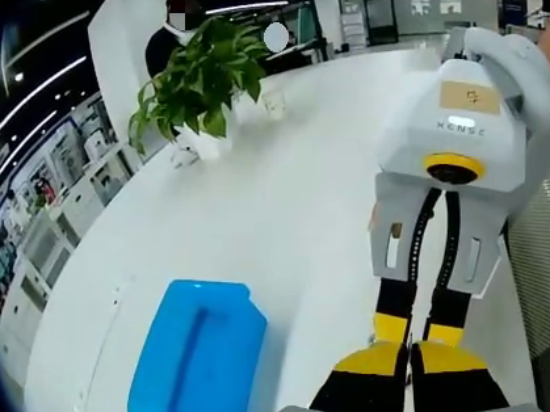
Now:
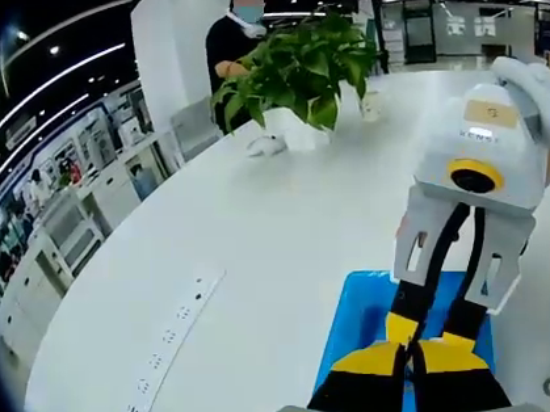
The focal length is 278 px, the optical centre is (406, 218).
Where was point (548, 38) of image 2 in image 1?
[511, 12]
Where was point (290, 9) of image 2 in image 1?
[249, 1]
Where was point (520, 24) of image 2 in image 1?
[483, 0]
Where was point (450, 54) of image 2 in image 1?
[414, 33]
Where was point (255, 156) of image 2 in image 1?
[177, 167]
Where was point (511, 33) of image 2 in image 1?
[474, 9]
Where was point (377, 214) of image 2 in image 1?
[233, 221]
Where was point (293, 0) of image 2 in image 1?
out of view
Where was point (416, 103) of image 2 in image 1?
[331, 92]
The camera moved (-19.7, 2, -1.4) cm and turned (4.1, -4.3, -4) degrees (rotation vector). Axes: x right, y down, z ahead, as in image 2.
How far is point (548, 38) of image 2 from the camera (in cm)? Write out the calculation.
Same point in image 1: (511, 12)
Lens distortion: too large to triangulate
Estimated depth ≈ 458.0 cm
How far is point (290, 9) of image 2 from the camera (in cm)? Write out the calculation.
Same point in image 1: (249, 1)
Lens distortion: too large to triangulate
Estimated depth ≈ 396.6 cm
